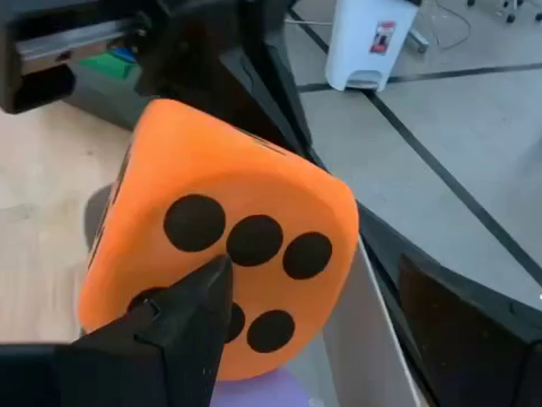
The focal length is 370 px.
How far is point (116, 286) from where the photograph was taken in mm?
102

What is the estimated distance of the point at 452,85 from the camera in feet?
7.775

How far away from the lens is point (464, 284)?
80 millimetres

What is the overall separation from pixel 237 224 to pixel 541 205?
78.95 inches

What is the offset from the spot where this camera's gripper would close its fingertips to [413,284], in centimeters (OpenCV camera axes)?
(2.4, 0.2, -1.6)

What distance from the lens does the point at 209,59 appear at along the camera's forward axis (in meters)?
0.157

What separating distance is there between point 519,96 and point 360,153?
4.649 feet

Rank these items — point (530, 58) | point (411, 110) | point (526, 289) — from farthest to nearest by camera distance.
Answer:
1. point (530, 58)
2. point (411, 110)
3. point (526, 289)

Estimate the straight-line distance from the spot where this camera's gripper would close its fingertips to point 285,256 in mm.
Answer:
11

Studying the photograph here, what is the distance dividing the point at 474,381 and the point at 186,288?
61mm

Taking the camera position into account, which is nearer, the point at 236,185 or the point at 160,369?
the point at 160,369

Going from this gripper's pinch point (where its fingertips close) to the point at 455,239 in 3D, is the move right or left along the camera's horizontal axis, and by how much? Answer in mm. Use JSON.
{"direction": "right", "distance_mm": 736}

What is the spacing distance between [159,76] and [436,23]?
11.692 ft

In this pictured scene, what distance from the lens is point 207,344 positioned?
0.080 m

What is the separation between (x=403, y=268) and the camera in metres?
0.101

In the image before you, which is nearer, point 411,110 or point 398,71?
point 411,110

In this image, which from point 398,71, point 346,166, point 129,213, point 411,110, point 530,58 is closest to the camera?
point 129,213

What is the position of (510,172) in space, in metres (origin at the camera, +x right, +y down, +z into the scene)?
(1.212, -0.157, 1.806)

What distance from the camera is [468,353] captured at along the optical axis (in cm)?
7.1

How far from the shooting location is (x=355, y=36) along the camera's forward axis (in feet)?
6.034

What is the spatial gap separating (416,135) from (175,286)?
204.4 cm

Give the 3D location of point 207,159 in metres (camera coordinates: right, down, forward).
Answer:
(-0.017, -0.012, 0.098)

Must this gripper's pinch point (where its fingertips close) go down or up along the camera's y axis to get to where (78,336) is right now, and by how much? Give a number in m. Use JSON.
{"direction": "down", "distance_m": 0.060}

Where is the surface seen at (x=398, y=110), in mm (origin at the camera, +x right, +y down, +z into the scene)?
(726, -532, 2072)

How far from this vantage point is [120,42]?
141 millimetres

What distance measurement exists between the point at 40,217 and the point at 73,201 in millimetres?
25

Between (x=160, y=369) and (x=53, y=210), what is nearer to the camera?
(x=160, y=369)
